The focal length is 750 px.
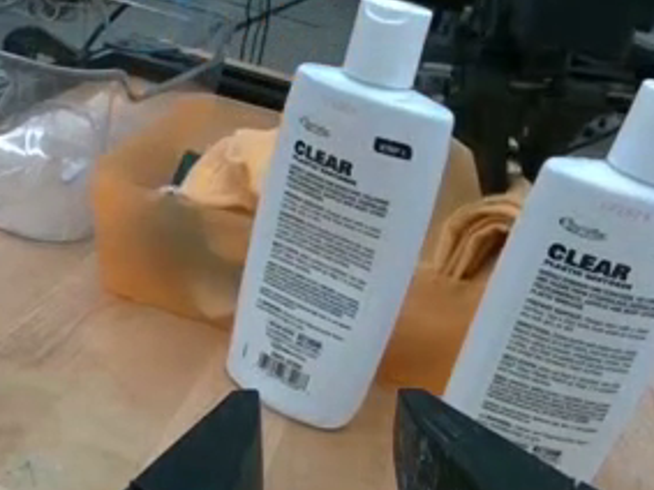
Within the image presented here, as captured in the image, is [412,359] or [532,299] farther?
[412,359]

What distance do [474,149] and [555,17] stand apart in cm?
7.9

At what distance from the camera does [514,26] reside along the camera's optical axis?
372 mm

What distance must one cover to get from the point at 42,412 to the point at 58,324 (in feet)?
0.210

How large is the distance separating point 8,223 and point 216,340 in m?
0.143

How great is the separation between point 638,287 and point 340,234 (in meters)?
0.107

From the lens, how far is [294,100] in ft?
0.956

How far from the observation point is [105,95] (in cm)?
38.4

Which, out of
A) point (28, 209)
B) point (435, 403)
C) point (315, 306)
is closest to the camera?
point (435, 403)

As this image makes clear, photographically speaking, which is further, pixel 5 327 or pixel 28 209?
pixel 28 209

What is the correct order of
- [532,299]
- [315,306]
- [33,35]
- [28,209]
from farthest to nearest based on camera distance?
[33,35]
[28,209]
[315,306]
[532,299]

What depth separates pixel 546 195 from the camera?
0.257m

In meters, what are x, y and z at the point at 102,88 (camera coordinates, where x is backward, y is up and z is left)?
(-0.381, 0.080, 0.116)

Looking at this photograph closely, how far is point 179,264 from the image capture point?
0.358 metres

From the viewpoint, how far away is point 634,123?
24.8 centimetres

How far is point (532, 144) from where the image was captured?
409 mm

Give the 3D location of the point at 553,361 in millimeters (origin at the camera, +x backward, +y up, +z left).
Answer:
(-276, -42, -81)

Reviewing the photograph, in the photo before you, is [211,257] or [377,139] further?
[211,257]

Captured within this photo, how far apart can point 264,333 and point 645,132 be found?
0.547ft

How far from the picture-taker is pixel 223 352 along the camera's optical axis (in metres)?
0.368

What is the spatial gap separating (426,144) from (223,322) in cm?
15.2

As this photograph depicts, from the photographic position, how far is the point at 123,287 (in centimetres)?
37.2

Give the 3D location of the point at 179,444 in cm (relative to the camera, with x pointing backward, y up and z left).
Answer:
(-8.4, -2.3, 1.7)
